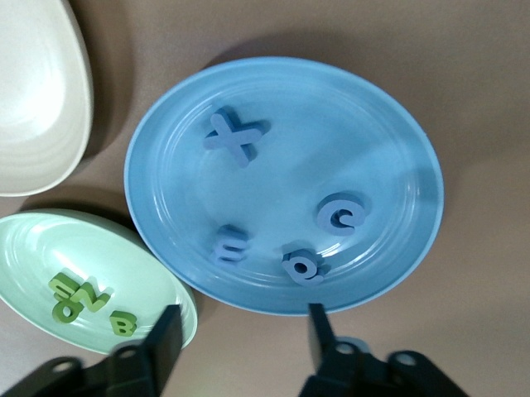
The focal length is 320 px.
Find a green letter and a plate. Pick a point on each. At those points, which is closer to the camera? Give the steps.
Green letter: pixel (122, 320), depth: about 32.8 cm
Plate: pixel (315, 207), depth: about 22.0 cm
Comparison: 22.0 < 32.8
Closer: plate
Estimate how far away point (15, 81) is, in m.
0.20
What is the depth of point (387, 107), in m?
0.16
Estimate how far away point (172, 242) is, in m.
0.24
